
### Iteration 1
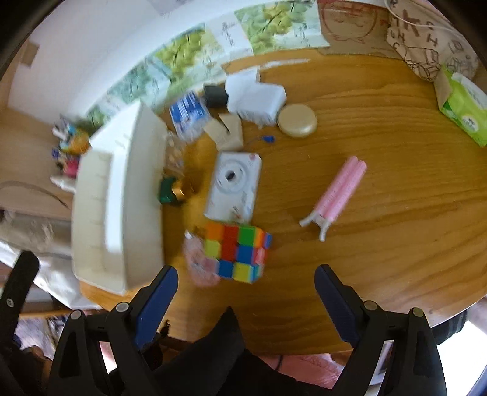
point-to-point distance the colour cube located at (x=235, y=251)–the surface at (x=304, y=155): 6 inches

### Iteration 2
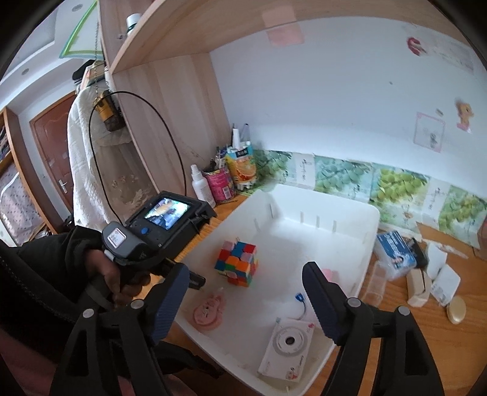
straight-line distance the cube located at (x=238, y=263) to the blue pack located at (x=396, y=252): 11 inches
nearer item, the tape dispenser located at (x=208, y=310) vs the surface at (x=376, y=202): The tape dispenser located at (x=208, y=310)
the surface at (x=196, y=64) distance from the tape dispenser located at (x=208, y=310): 23 inches
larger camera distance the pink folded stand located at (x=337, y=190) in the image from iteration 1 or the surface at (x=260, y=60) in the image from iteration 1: The surface at (x=260, y=60) in the image from iteration 1

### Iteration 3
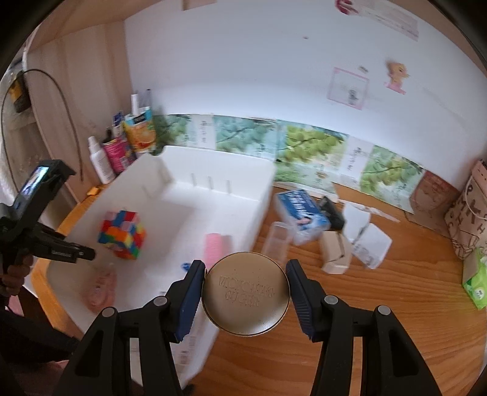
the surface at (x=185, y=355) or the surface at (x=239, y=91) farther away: The surface at (x=239, y=91)
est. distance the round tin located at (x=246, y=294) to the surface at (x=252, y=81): 15 inches
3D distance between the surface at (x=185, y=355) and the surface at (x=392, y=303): 11 inches
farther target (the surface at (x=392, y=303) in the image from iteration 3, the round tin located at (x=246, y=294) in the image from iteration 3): The surface at (x=392, y=303) in the image from iteration 3

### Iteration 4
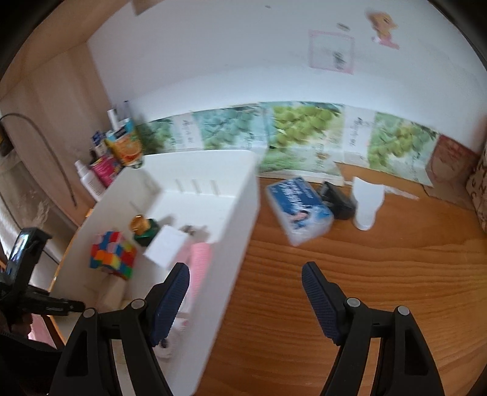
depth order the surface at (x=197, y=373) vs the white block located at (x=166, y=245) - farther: The white block located at (x=166, y=245)
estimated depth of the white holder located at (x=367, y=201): 9 inches
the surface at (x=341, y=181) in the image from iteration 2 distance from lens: 17 inches
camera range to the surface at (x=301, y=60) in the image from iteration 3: 10 inches
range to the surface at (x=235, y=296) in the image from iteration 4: 8 inches
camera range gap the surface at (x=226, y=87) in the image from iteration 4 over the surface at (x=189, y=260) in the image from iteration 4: 2 inches
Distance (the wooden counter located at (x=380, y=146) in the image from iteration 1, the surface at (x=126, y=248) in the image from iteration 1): 14 inches
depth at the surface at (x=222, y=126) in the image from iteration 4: 14 inches
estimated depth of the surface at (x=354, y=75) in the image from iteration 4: 8 inches
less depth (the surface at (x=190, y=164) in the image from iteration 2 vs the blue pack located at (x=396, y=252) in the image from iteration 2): The blue pack located at (x=396, y=252) in the image from iteration 2
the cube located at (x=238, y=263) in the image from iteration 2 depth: 11 inches
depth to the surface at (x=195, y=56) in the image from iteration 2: 15 inches
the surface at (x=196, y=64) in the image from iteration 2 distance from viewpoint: 15 inches
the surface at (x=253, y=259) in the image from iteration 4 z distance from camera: 9 inches
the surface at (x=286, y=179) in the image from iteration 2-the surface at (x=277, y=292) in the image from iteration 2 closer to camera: The surface at (x=277, y=292) in the image from iteration 2
